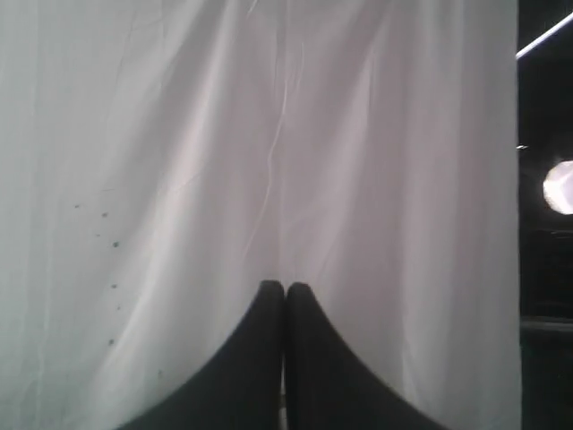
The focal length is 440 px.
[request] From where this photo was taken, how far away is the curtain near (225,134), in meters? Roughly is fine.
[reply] 0.47 meters
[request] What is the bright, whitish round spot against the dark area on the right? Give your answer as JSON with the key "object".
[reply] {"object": "bright light or reflection"}
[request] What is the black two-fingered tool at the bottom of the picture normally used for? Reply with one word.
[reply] Gripping
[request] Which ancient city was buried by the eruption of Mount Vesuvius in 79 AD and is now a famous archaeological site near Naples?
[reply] The city was Pompeii.
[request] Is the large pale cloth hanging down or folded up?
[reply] Hanging down
